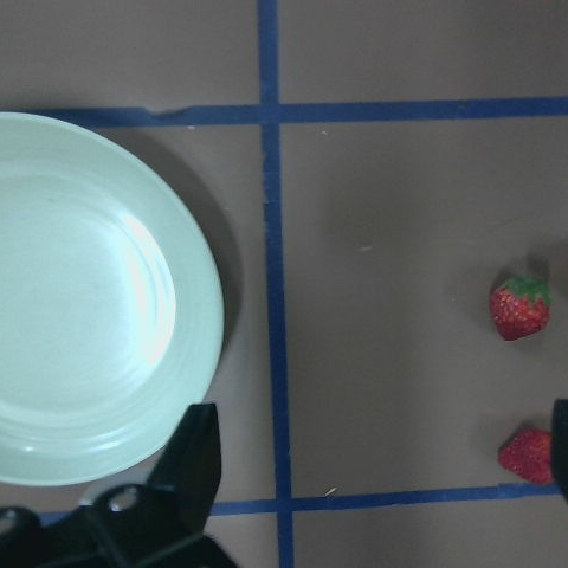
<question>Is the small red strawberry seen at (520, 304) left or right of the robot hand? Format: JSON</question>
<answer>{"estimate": "right"}</answer>
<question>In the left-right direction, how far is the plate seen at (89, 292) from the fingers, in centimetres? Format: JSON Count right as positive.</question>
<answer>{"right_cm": -15}</answer>
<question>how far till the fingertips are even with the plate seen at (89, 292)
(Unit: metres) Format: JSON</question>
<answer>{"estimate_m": 0.14}</answer>
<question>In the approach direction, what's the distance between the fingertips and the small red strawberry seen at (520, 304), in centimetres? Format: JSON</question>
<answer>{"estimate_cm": 14}</answer>
